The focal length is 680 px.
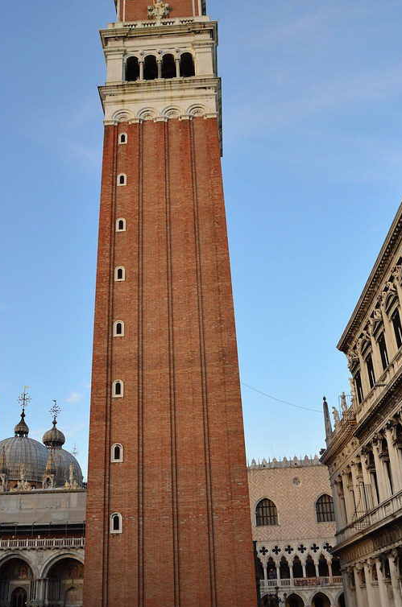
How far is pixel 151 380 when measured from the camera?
116 ft

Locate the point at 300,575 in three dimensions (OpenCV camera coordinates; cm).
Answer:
(837, 2303, 5933)

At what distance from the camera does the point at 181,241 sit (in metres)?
39.2

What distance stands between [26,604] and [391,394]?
105ft

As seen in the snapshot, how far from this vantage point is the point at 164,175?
41415mm

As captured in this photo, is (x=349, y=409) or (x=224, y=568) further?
(x=349, y=409)

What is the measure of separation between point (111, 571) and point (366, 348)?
17368mm

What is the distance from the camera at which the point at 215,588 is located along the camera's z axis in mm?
30749

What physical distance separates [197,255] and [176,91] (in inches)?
494

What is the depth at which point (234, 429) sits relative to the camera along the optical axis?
33.6m

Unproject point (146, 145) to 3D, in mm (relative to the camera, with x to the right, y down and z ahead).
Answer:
(-3464, -10012, 42750)

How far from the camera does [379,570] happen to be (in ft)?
110

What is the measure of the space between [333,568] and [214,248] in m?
34.6

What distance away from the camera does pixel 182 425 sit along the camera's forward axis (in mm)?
34167

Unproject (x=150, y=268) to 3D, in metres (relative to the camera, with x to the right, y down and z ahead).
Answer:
(-2.88, -1.99, 38.56)

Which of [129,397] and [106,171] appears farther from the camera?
[106,171]

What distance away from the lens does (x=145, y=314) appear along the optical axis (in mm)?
37060

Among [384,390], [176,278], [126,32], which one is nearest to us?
[384,390]

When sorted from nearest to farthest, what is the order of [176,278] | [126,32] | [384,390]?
[384,390]
[176,278]
[126,32]

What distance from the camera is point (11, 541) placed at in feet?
157

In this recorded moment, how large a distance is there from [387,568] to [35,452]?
4473cm

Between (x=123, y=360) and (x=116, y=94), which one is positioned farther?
(x=116, y=94)

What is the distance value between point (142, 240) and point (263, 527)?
108 ft
